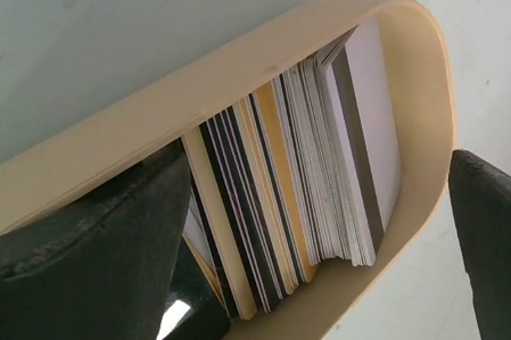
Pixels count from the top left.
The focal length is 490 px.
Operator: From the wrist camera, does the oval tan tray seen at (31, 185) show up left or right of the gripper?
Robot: Left.
